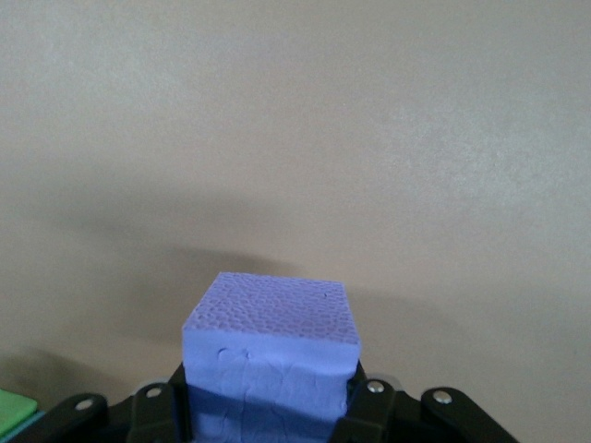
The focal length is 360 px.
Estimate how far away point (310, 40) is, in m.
0.23
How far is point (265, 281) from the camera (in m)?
0.16
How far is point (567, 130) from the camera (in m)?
0.23
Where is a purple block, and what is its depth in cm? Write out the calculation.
Location: (271, 345)
Opposite edges: (183, 358), (358, 358)
Size in the image = 358 - 183 = 175 px
Actual size ~ 5.5 cm
Distance = focal length * actual size / size in the image = 360 * 5.5 / 175 = 11.3 cm
